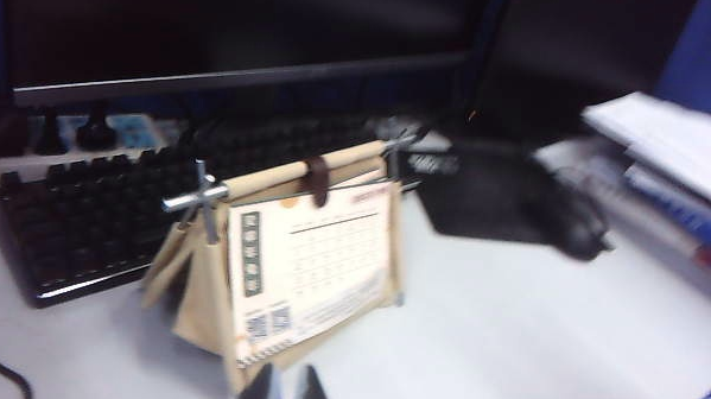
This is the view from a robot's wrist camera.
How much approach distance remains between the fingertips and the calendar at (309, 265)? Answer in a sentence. Counting only the direction the gripper points, the calendar at (309, 265) is ahead of the jaw tips by 253 millimeters.
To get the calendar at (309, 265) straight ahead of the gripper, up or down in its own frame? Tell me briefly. Move the gripper down.
